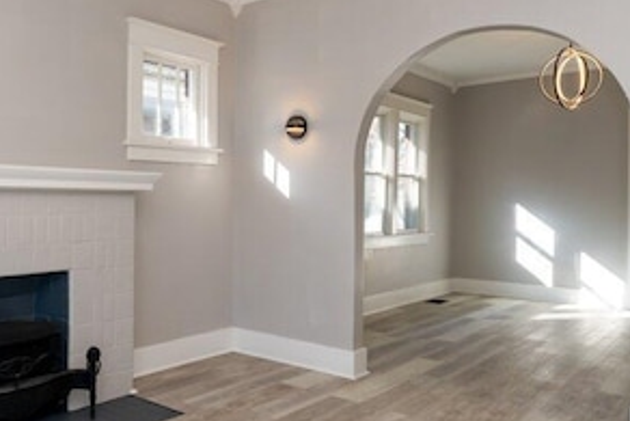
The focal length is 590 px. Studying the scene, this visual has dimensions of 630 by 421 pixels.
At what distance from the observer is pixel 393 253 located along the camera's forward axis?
25.7 ft

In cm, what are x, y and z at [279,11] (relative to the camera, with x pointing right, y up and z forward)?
(-33, 165, 494)

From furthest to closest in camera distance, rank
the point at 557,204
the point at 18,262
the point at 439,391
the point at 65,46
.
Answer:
the point at 557,204 > the point at 439,391 > the point at 65,46 > the point at 18,262

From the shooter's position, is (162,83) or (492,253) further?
(492,253)

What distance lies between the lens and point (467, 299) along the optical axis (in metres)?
8.69

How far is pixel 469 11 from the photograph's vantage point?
415 cm

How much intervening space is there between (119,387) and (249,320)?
5.05ft

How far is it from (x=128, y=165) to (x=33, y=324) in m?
1.41

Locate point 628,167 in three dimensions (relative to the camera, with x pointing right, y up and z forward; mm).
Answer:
(3692, 546, 8278)

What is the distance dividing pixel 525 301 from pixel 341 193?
16.5 ft

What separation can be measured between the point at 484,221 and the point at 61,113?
6.91 metres

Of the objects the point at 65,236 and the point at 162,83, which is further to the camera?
the point at 162,83

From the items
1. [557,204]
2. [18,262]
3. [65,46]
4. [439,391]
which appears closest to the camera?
[18,262]

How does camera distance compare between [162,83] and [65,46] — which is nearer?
[65,46]

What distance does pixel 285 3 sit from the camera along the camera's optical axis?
16.1 feet

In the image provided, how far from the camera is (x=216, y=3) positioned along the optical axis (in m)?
4.95

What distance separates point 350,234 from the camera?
460 centimetres

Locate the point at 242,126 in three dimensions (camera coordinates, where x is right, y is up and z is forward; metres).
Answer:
(-0.65, 0.73, 5.12)

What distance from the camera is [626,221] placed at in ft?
27.5

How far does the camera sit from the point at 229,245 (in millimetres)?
5123

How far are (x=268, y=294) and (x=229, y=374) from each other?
811 mm

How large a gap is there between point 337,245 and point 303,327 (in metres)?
0.73

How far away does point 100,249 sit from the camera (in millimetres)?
3616
